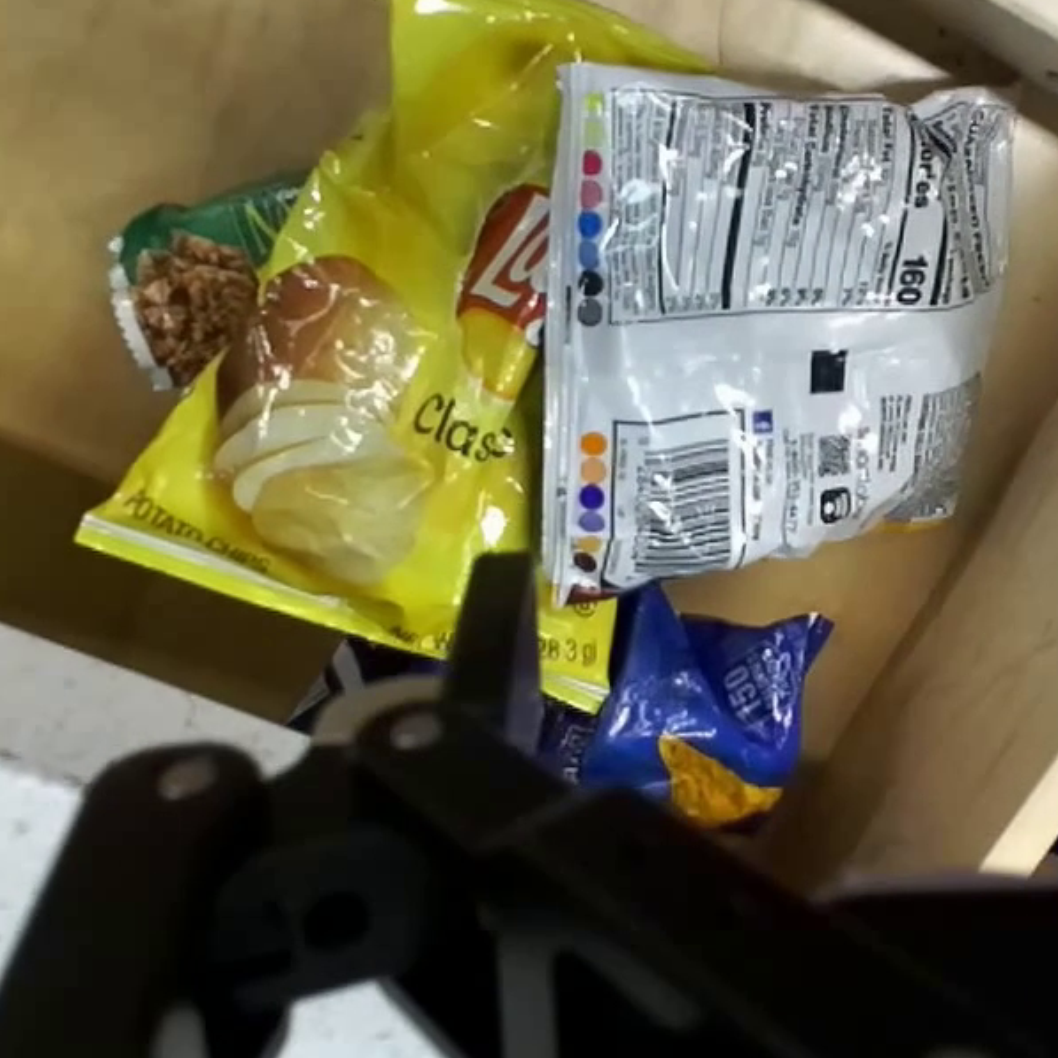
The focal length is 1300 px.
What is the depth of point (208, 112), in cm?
32.2
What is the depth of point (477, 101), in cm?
28.6
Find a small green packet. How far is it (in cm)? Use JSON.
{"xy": [185, 247], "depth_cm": 31.3}
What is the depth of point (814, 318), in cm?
31.1
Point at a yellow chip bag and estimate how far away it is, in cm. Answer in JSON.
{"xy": [326, 482], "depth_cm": 28.5}
